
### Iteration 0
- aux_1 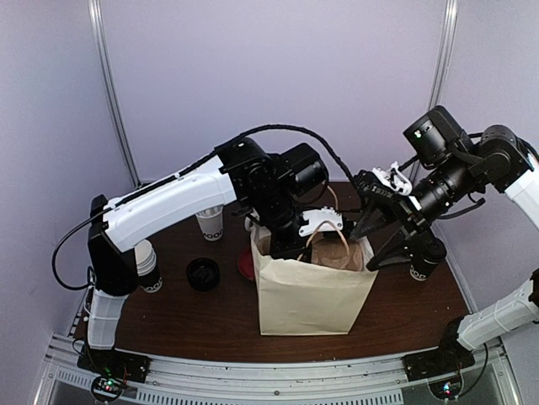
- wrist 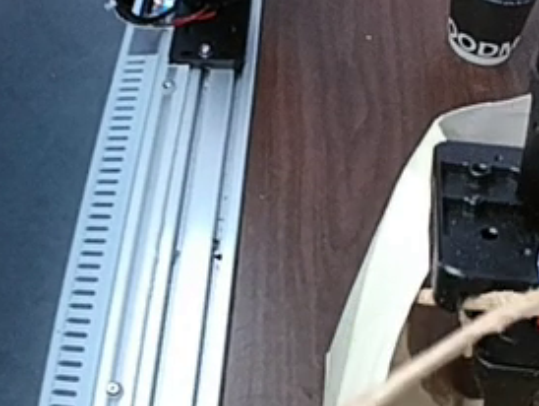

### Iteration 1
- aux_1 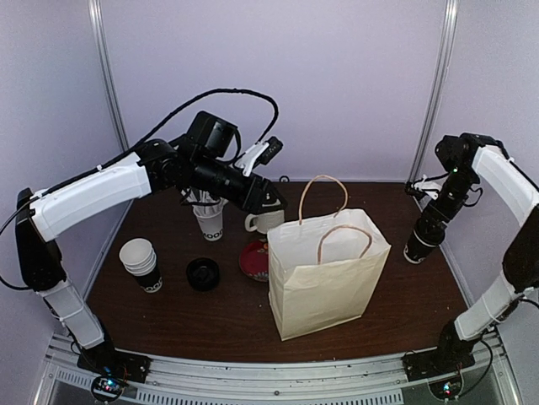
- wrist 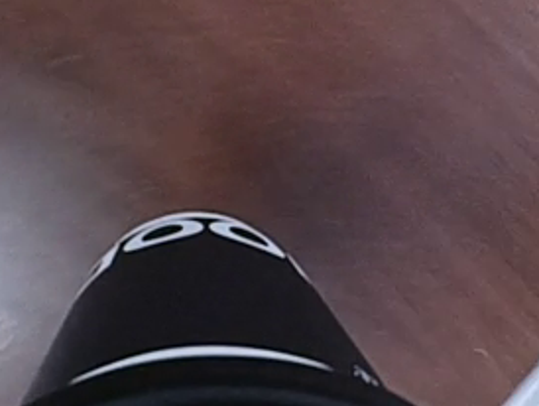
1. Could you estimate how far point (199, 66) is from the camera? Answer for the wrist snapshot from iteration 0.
23.4 in.
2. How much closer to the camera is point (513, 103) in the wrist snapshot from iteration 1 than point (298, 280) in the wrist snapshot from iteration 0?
8.4 in.
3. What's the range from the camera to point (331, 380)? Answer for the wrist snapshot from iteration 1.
3.2 in.
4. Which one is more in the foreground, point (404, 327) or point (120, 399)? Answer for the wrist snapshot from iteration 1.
Point (120, 399).
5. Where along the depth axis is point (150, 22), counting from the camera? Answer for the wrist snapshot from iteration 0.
24.4 in.
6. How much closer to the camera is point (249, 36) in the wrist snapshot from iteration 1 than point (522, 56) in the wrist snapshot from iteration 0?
13.6 in.
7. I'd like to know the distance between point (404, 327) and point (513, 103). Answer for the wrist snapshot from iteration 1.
4.2 in.
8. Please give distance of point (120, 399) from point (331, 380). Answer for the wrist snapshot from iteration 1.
1.0 in.
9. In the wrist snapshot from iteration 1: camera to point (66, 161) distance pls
9.7 in.
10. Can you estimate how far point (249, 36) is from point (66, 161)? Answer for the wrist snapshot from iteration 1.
3.3 in.
